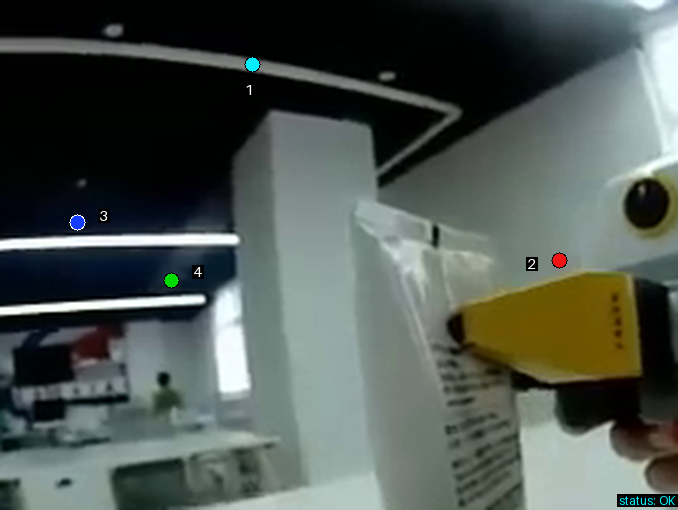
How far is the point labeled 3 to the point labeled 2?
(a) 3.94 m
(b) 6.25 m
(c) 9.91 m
a

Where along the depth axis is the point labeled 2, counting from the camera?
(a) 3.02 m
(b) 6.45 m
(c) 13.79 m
a

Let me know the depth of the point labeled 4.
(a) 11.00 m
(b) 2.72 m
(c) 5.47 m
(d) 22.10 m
c

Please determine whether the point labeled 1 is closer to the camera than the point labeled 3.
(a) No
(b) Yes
b

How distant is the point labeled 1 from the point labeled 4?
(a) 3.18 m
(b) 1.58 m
a

